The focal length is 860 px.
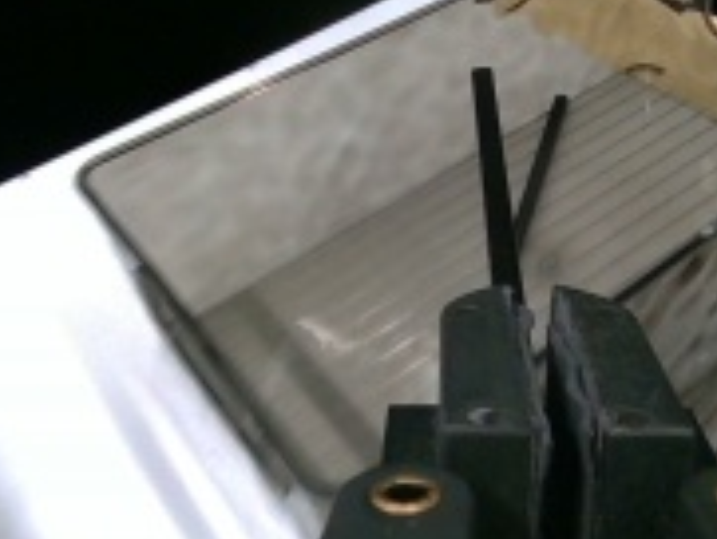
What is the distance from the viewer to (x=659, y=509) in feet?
0.228

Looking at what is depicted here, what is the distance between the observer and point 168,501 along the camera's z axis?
0.913ft

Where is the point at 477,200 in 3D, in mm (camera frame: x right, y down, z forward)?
(49, -28, 350)

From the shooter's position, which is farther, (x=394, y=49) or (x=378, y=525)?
(x=394, y=49)

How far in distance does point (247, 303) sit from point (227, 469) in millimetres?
73

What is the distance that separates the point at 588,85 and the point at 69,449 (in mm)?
266

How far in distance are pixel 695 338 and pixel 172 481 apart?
16.9cm

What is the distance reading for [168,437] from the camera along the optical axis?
29.6 centimetres

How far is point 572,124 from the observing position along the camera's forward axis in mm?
374

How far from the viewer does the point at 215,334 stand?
32.7 cm

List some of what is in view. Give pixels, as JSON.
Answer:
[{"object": "thin black chopstick", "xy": [489, 196]}]

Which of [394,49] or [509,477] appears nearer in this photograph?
[509,477]

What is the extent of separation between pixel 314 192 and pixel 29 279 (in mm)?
128

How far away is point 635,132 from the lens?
14.28 inches

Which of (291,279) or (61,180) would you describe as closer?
(291,279)

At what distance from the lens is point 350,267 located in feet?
1.107

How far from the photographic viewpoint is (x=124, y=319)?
1.123 feet

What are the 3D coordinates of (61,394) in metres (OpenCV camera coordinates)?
(-0.106, 0.045, 0.321)
